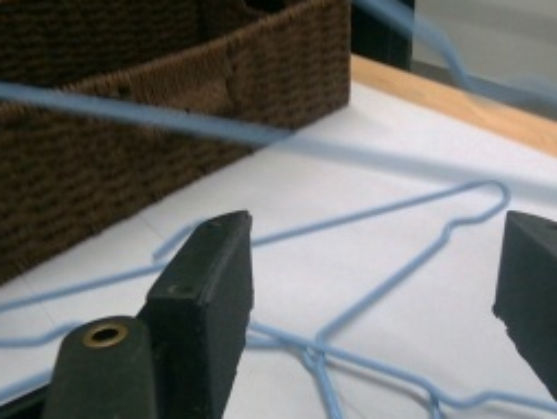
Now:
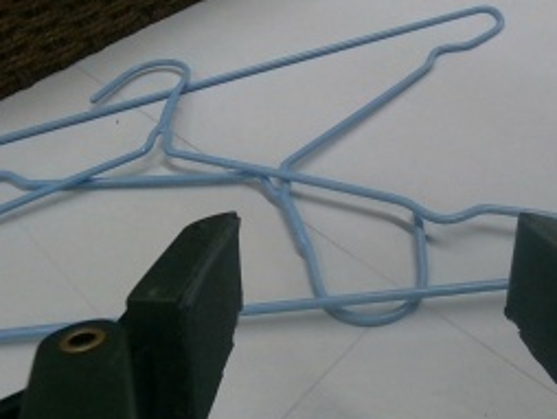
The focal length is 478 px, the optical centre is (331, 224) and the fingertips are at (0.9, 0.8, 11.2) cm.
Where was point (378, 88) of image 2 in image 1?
[400, 259]
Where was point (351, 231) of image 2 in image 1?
[377, 406]
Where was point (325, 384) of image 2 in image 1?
out of view
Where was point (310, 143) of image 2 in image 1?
[341, 314]
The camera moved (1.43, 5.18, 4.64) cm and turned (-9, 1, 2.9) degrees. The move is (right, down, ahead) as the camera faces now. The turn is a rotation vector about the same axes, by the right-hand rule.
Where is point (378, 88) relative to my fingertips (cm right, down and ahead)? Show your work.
Same point in image 1: (400, 259)
Lens distortion: small
Without the rotation = (400, 259) rotated by (9, -1, -2.9) degrees = (391, 180)
Disparity in y = 180 - 88 = 92 px
Pixels from centre = 180 - 224 = -44 px
Depth = (focal length × move down - pixels from centre × move ahead) / disparity = (478 × 5.18 - (-44) × 4.64) / 92 = (2476.04 - (-204.16)) / 92 = 2680.2 / 92 = 29.1 cm
Right of the camera = (x - centre x) × depth / focal length = (378 - 331) × 29.1 / 478 = 2.9 cm
Down from the camera = (y - centre y) × depth / focal length = (88 - 224) × 29.1 / 478 = -8.3 cm
Offset = (right, down, depth) - fingertips = (2.9, -8.3, 29.1) - (0.9, 0.8, 11.2) = (2.0, -9.1, 17.9) cm
Between the fingers? no
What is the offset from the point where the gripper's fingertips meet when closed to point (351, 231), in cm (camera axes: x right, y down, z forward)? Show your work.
Same point in image 1: (377, 406)
Lens distortion: small
Without the rotation = (377, 406) rotated by (9, -1, -2.9) degrees = (374, 322)
Disparity in y = 322 - 231 = 91 px
Pixels from centre = 322 - 224 = 98 px
Depth = (focal length × move down - pixels from centre × move ahead) / disparity = (478 × 5.18 - 98 × 4.64) / 91 = (2476.04 - 454.72) / 91 = 2021.32 / 91 = 22.2 cm
Right of the camera = (x - centre x) × depth / focal length = (351 - 331) × 22.2 / 478 = 0.9 cm
Down from the camera = (y - centre y) × depth / focal length = (231 - 224) × 22.2 / 478 = 0.3 cm
Offset = (right, down, depth) - fingertips = (0.9, 0.3, 22.2) - (0.9, 0.8, 11.2) = (0.0, -0.5, 11.0) cm
Between the fingers? no
